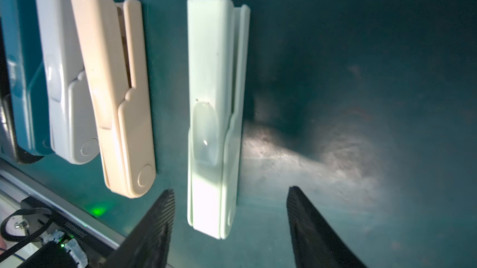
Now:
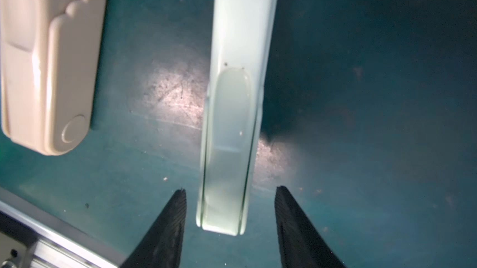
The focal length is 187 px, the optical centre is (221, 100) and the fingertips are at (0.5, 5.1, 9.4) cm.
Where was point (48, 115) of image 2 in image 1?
[126, 167]
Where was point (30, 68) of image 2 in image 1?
[112, 139]
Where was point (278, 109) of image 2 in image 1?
[293, 125]
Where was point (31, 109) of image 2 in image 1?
[117, 166]
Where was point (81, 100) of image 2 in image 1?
[146, 153]
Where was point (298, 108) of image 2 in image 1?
[310, 118]
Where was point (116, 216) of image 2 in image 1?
[190, 247]
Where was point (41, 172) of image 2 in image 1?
[133, 214]
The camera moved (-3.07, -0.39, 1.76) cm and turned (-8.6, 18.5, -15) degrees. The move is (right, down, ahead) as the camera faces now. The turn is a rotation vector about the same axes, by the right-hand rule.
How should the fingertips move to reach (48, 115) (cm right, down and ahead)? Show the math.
In image 1: (126, 167)
Lens distortion: small
Corrected for the turn = (126, 167) rotated by (8.6, -18.5, 15) degrees = (22, 109)
Parallax in x = 22 - 48 = -26 px
Pixels from centre = 22 - 221 = -199 px
Depth = (focal length * move right - pixels from centre * move ahead) / parallax = (187 * (-3.07) - (-199) * 1.76) / (-26) = (-574.09 - (-350.24)) / (-26) = -223.85 / (-26) = 8.6 cm
Right of the camera = (x - centre x) * depth / focal length = (48 - 221) * 8.6 / 187 = -8.0 cm
Down from the camera = (y - centre y) * depth / focal length = (115 - 100) * 8.6 / 187 = 0.7 cm
Offset = (right, down, depth) - fingertips = (-8.0, 0.7, 8.6) - (0.5, 5.1, 9.4) = (-8.5, -4.4, -0.8) cm
Would closing now pinch that exact spot? no
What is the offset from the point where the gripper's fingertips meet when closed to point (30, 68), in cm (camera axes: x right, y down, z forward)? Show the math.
In image 1: (112, 139)
Lens distortion: small
Corrected for the turn = (112, 139) rotated by (8.6, -18.5, 15) degrees = (5, 70)
Parallax in x = 5 - 30 = -25 px
Pixels from centre = 5 - 221 = -216 px
Depth = (focal length * move right - pixels from centre * move ahead) / parallax = (187 * (-3.07) - (-216) * 1.76) / (-25) = (-574.09 - (-380.16)) / (-25) = -193.93 / (-25) = 7.8 cm
Right of the camera = (x - centre x) * depth / focal length = (30 - 221) * 7.8 / 187 = -8.0 cm
Down from the camera = (y - centre y) * depth / focal length = (68 - 100) * 7.8 / 187 = -1.3 cm
Offset = (right, down, depth) - fingertips = (-8.0, -1.3, 7.8) - (0.5, 5.1, 9.4) = (-8.5, -6.4, -1.6) cm
Would closing now pinch that exact spot? no
